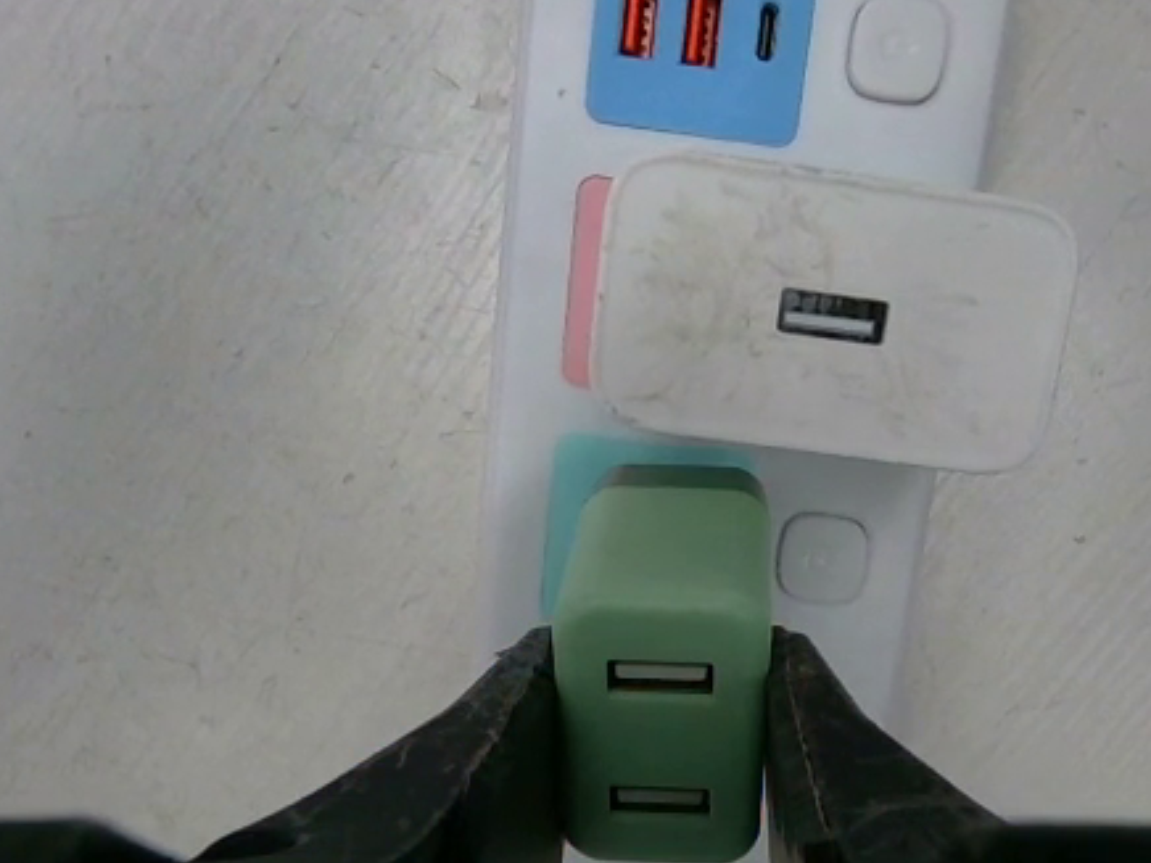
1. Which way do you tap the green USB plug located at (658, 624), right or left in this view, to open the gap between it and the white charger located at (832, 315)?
Left
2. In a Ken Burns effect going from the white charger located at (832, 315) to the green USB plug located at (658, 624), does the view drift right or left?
Left
